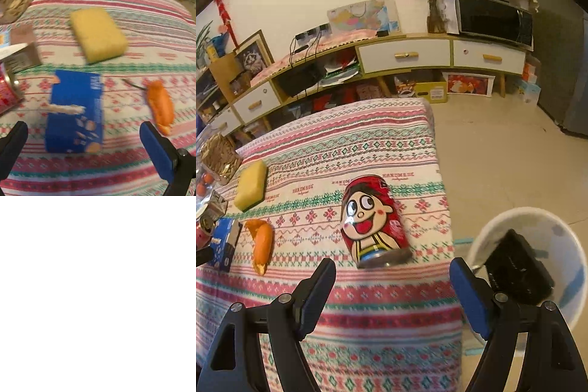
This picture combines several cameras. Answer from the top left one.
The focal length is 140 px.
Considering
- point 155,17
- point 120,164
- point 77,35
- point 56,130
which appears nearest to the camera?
point 56,130

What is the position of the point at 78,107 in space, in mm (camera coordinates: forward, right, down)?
(145, -20, 10)

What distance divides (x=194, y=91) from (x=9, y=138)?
0.265m

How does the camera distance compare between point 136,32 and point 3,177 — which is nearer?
point 3,177

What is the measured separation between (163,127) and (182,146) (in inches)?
2.04

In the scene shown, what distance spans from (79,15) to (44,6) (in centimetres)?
9.4

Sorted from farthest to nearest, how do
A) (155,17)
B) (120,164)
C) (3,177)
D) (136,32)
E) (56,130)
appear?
(155,17) > (136,32) > (120,164) > (56,130) > (3,177)

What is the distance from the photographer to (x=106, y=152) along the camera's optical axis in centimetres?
15.6

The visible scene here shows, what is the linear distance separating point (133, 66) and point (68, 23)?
126 mm

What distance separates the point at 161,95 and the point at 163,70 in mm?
60

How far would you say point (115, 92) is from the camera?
0.182 m

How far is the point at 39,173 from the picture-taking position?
0.435 feet

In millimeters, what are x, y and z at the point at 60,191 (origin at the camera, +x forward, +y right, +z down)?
(131, -39, 108)

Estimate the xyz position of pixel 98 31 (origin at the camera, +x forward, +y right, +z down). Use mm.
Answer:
(175, 2, -89)

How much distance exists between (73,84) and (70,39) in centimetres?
8.8

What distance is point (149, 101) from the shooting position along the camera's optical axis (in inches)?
6.99

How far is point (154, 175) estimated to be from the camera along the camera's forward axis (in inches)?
6.07

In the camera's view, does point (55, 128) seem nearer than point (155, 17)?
Yes

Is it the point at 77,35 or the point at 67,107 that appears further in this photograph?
the point at 77,35

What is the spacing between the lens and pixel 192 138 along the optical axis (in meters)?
0.177

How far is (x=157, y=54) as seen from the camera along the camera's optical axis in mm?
215

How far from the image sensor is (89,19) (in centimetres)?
17.9

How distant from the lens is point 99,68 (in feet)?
0.621
